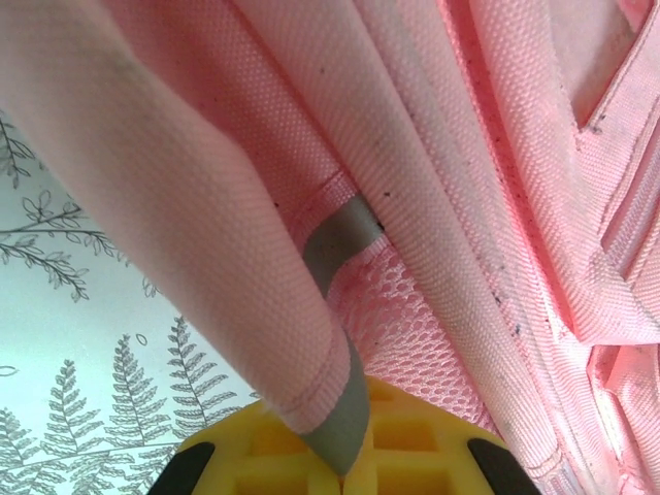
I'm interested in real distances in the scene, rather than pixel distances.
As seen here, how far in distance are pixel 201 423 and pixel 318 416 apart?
0.12 m

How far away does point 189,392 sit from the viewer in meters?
0.16

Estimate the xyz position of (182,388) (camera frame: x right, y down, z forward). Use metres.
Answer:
(-0.059, 0.054, 0.155)

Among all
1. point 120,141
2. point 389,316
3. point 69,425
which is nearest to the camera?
point 120,141

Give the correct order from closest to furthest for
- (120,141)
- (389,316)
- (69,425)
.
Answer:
(120,141) → (389,316) → (69,425)

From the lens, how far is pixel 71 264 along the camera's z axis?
0.13 metres

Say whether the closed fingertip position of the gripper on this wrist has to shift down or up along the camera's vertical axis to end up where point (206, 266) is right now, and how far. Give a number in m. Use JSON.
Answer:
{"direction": "up", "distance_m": 0.032}

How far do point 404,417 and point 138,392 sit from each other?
0.377ft

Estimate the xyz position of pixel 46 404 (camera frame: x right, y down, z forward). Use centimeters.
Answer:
(-9.3, 5.1, 12.9)

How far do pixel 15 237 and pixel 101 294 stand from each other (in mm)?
29

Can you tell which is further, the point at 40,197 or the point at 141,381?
the point at 141,381

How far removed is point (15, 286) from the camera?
12.0cm

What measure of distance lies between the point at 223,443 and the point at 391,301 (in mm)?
54

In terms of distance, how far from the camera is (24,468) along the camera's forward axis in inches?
5.08

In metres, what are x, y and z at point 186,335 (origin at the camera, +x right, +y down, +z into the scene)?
(-0.056, 0.033, 0.152)

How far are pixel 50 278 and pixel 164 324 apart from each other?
0.129 ft

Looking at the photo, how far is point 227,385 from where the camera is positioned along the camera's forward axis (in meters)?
0.17

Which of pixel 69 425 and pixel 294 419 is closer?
pixel 294 419

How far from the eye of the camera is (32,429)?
129mm

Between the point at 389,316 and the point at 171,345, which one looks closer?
the point at 389,316

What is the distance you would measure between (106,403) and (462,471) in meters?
0.13

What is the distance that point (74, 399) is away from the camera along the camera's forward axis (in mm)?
134

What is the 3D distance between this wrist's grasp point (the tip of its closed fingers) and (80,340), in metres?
0.09

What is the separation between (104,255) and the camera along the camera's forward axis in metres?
0.13

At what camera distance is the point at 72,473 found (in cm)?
13.7

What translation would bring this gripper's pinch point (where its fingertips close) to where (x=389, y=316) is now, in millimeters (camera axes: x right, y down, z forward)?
(12, -17, 9)

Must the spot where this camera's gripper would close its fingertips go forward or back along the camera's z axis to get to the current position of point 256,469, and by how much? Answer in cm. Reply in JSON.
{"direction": "back", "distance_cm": 3.7}
